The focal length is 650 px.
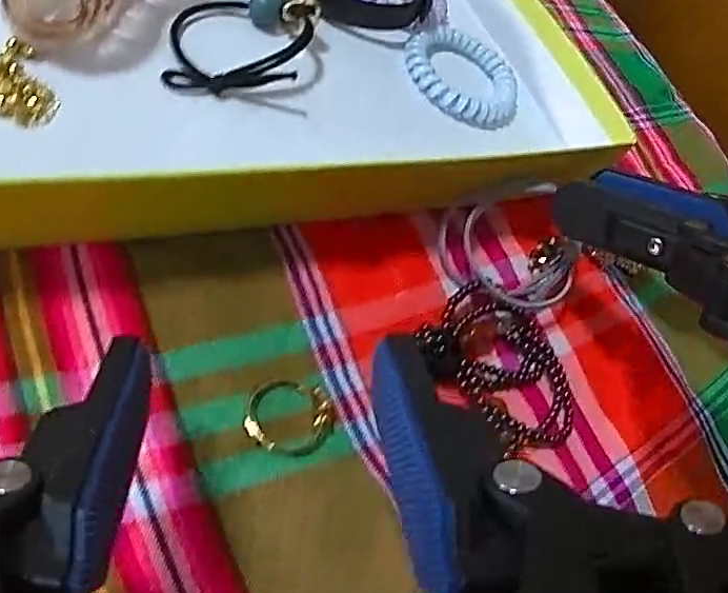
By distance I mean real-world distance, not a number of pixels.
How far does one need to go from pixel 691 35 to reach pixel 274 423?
3.709 feet

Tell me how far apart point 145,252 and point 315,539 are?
8.9 cm

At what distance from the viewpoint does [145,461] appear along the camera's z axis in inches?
5.75

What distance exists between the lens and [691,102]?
97.1cm

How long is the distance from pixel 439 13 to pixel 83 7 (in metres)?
0.167

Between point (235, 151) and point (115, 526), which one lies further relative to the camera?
point (235, 151)

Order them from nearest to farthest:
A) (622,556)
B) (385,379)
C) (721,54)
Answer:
(622,556) < (385,379) < (721,54)

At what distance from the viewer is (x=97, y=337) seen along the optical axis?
0.154 m

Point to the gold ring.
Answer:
[289, 415]

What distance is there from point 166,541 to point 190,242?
8.3cm

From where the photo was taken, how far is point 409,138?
0.763 ft

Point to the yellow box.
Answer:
(163,189)

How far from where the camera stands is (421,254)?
21.3 centimetres

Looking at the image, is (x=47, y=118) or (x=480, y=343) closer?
(x=47, y=118)

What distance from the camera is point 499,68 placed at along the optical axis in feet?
0.890

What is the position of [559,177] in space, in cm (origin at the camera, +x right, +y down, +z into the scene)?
(7.4, -4.2, 23.3)

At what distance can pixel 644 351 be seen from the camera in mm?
240

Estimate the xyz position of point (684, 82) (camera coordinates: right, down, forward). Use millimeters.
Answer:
(579, -344, 998)

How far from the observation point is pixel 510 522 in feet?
0.267
